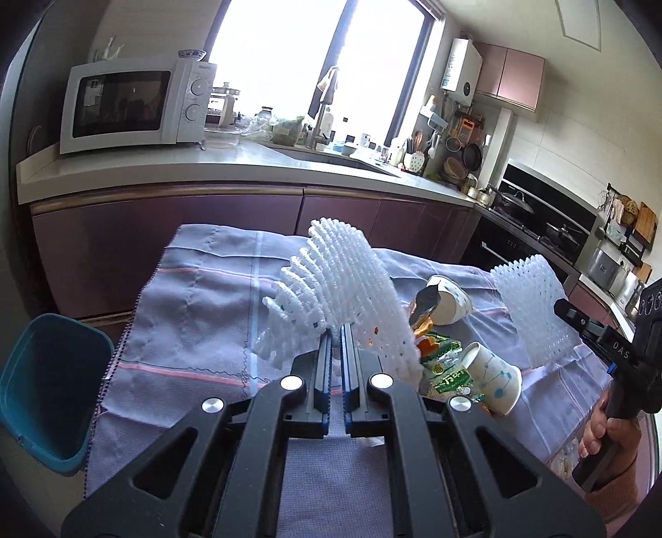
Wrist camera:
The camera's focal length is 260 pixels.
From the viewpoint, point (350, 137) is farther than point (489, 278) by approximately 74.2 centimeters.
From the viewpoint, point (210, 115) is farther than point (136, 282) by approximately 27.7 centimeters.
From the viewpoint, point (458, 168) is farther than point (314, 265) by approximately 174.4 centimeters.
